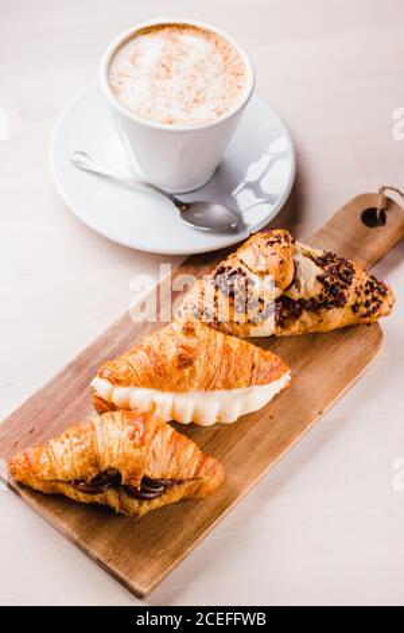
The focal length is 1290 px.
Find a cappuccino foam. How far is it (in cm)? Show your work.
Pixel: (178, 74)
Opposite edges: (109, 70), (245, 78)
Size in the image = √((245 − 109)² + (78 − 70)²) = 136 px
True size ≈ 8.7 cm
Depth = focal length × true size ÷ size in the image = 1290 × 8.7 ÷ 136 = 82.5 cm
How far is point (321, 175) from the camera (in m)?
0.883
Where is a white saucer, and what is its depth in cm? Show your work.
Pixel: (150, 212)
Opposite edges: (53, 174), (292, 182)
Size in the image = √((292 − 53)² + (182 − 174)²) = 239 px
True size ≈ 15.7 cm
Depth = focal length × true size ÷ size in the image = 1290 × 15.7 ÷ 239 = 84.7 cm
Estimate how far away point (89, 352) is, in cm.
77.4
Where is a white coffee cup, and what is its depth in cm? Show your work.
Pixel: (175, 142)
Opposite edges: (148, 22), (191, 190)
Size in the image = √((191 − 148)² + (190 − 22)²) = 173 px
True size ≈ 11.0 cm
Depth = focal length × true size ÷ size in the image = 1290 × 11.0 ÷ 173 = 82.0 cm
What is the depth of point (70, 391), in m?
0.759
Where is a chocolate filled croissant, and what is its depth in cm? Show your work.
Pixel: (119, 465)
Opposite edges: (11, 462), (221, 468)
Size in the image = √((221 − 11)² + (468 − 462)²) = 210 px
True size ≈ 11.5 cm
Depth = focal length × true size ÷ size in the image = 1290 × 11.5 ÷ 210 = 70.6 cm
